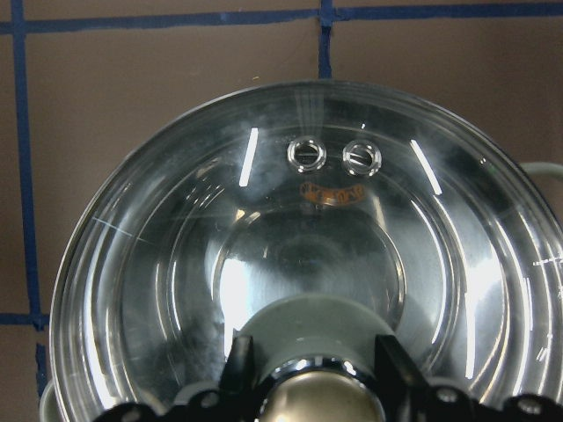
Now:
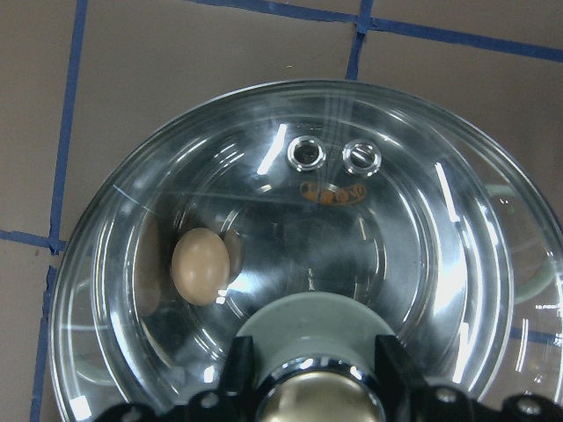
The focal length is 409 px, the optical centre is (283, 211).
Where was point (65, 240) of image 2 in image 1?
[48, 312]
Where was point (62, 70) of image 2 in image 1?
[12, 129]
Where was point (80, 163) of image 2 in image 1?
[49, 226]
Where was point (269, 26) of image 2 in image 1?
[226, 39]
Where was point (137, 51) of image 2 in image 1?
[88, 93]
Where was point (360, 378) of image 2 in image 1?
moved
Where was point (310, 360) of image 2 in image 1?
moved
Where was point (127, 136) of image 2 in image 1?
[95, 186]
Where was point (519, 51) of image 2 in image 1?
[501, 13]
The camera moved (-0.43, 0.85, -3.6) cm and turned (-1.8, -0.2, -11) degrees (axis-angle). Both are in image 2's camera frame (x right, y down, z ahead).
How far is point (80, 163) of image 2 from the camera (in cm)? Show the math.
Same point in image 1: (49, 226)
Lens distortion: small
Corrected for the turn = (49, 226) rotated by (1.8, 0.2, 11) degrees = (53, 168)
Shift in x = 53 - 80 = -27 px
Pixels from centre = 53 - 283 = -230 px
Depth = (focal length * move right - pixels from centre * move ahead) / shift = (409 * (-0.43) - (-230) * (-3.6)) / (-27) = (-175.87 - 828) / (-27) = -1003.87 / (-27) = 37.2 cm
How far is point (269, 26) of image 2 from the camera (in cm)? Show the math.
Same point in image 1: (226, 39)
Lens distortion: small
Corrected for the turn = (226, 39) rotated by (1.8, 0.2, 11) degrees = (262, 16)
Shift in y = 16 - 26 = -10 px
Pixels from centre = 16 - 211 = -195 px
Depth = (focal length * move down - pixels from centre * move ahead) / shift = (409 * 0.85 - (-195) * (-3.6)) / (-10) = (347.65 - 702) / (-10) = -354.35 / (-10) = 35.4 cm
